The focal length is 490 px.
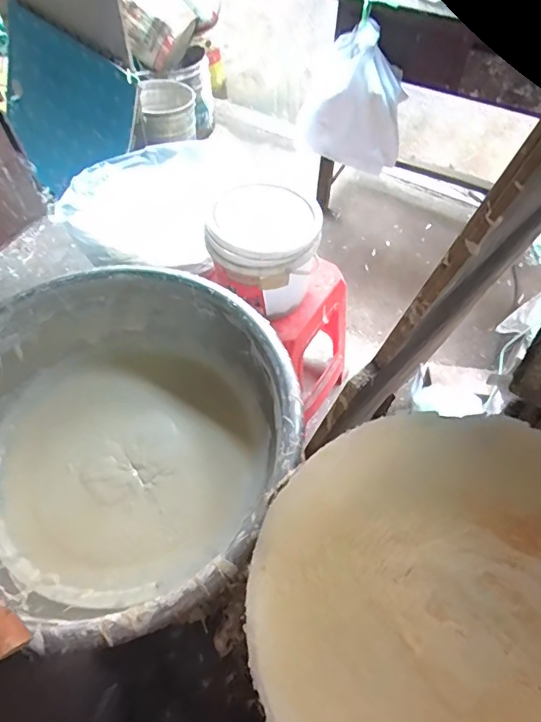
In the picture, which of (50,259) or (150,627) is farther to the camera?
(50,259)

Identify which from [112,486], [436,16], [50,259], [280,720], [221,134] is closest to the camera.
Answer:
[280,720]

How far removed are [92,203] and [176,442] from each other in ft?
2.366

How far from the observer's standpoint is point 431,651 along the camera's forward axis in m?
0.417

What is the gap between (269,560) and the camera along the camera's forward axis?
1.507 feet

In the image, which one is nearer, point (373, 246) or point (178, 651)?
point (178, 651)

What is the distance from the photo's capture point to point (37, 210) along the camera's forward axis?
190.8 centimetres

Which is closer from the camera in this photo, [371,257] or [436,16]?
[436,16]

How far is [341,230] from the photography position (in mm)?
1987

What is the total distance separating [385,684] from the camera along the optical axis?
409 mm

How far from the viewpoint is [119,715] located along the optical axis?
110.7 centimetres

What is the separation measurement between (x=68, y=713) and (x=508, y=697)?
3.627 feet

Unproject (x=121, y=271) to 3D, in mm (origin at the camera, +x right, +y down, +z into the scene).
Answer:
(-259, -156, 855)

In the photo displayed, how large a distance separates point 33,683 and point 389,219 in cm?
189.3

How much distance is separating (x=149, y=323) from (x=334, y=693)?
69.5 centimetres

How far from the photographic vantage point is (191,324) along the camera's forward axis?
922 millimetres

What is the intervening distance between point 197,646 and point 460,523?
941mm

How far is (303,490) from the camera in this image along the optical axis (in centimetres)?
48.2

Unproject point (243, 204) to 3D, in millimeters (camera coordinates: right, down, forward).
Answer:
(-56, -330, 1035)

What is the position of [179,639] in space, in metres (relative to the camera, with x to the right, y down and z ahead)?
(-0.219, 0.668, 1.180)

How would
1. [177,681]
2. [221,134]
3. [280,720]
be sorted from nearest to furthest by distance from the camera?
[280,720] < [177,681] < [221,134]

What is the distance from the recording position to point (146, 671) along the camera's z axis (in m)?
1.149

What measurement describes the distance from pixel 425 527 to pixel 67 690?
110.7 cm
